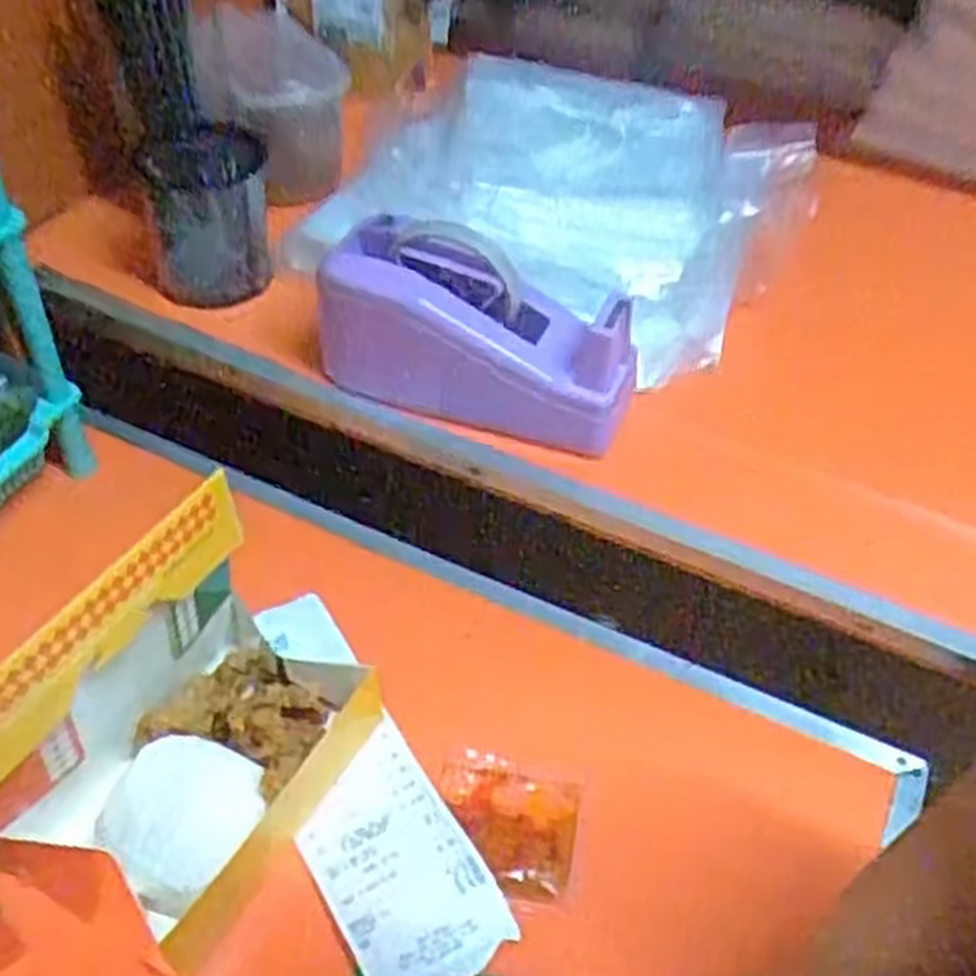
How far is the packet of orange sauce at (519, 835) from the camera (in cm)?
57.7
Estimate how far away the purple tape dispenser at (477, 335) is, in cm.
64.6
